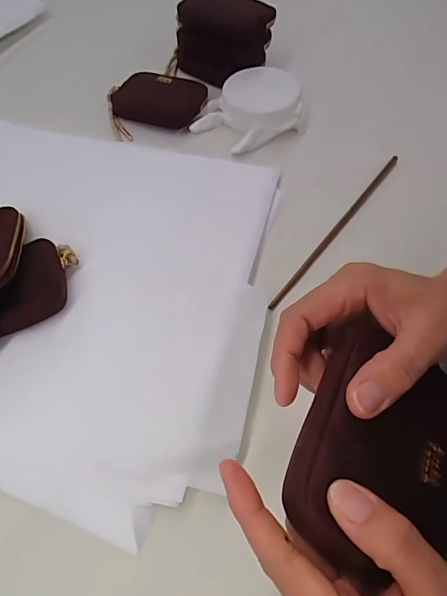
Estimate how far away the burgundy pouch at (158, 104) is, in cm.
53.2
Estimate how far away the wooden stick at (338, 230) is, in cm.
40.8
